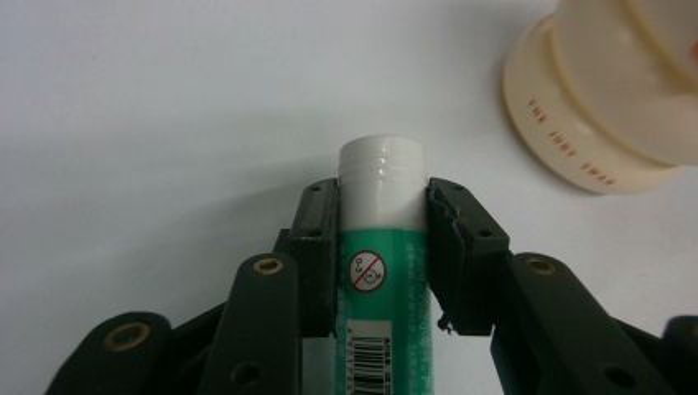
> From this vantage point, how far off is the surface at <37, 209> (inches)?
4.3 in
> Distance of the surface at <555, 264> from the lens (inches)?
2.8 in
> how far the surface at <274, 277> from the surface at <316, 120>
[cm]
9.5 cm
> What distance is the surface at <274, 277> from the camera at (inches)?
2.7 in
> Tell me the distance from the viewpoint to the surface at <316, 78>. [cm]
15.8 cm
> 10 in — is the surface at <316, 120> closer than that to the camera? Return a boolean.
True
